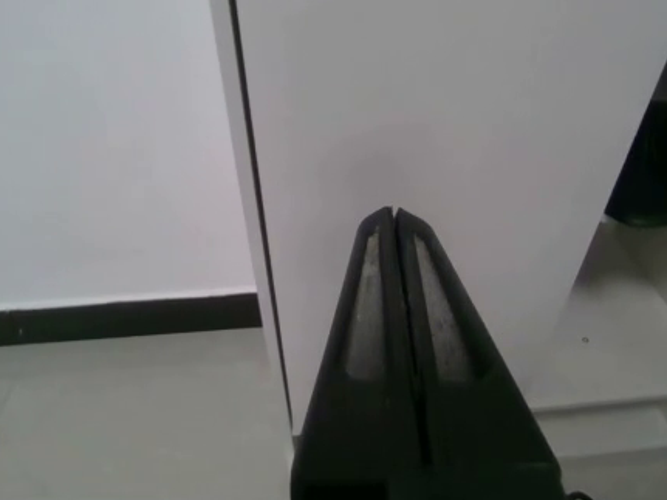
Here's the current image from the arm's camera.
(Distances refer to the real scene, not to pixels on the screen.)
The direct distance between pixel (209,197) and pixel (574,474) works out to 492 millimeters.
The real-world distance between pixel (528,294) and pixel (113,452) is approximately 473 millimeters.
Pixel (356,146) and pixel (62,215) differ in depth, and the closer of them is pixel (356,146).
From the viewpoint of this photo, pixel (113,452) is 562 millimeters away.
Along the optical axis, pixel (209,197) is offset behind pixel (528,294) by 206 millimeters.
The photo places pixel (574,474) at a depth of 535 millimeters.
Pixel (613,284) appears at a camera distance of 563 millimeters.
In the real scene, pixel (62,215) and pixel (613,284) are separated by 610 millimeters, point to point.
